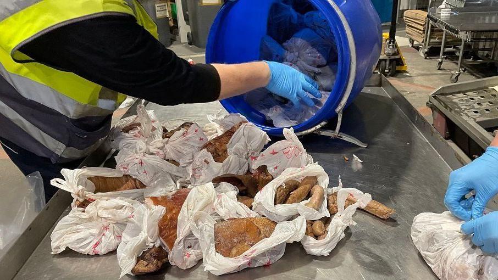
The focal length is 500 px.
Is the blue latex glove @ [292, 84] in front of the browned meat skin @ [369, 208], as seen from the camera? No.
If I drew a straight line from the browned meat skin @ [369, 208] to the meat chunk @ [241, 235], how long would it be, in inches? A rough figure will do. 13 in.
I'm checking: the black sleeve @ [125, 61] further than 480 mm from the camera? Yes.
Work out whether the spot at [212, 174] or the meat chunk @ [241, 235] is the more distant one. The spot at [212, 174].
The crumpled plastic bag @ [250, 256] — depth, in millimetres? 997 mm.
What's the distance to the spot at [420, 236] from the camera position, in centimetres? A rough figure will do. 103 cm.
